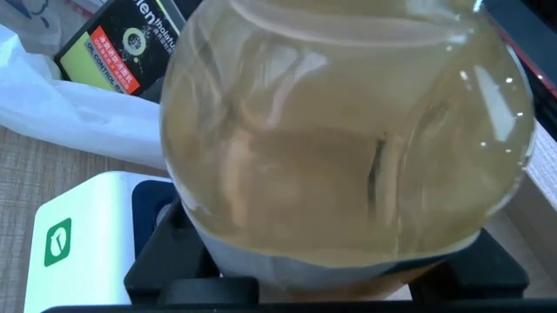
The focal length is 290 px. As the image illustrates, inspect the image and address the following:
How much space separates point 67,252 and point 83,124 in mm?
56

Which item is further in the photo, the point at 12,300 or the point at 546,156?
the point at 546,156

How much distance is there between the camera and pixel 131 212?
12.9 cm

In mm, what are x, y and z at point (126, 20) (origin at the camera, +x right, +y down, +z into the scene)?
(-93, -83, 172)

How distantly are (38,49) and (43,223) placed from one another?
129 millimetres

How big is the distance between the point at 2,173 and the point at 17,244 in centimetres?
3.7

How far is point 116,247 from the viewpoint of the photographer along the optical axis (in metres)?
0.116

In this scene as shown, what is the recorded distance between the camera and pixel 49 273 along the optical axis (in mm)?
120

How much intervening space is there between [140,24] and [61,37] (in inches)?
3.28

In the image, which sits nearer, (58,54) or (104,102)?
(104,102)

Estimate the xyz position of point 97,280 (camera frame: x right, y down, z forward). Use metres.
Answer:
(-0.070, 0.049, 0.108)

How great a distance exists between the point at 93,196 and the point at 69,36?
15.5 cm

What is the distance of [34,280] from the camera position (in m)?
0.122

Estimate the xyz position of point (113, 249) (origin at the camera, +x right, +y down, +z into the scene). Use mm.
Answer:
(-67, 39, 115)

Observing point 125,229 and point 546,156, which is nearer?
point 125,229

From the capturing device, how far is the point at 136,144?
146mm

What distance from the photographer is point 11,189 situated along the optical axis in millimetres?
138

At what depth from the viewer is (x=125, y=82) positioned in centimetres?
18.3

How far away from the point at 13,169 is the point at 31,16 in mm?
120

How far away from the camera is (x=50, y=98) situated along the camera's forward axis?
10.8 cm

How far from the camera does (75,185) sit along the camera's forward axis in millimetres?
165
